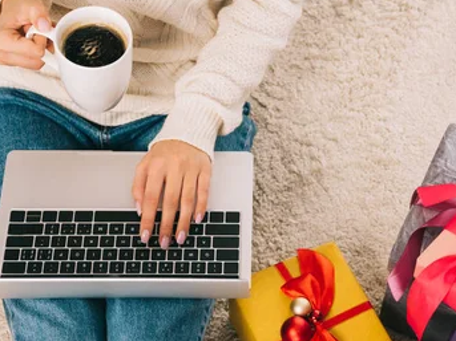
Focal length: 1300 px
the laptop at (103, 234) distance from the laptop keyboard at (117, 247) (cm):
2.5
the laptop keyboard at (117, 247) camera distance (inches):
60.3
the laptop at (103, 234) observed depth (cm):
153.8
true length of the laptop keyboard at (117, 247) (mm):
277
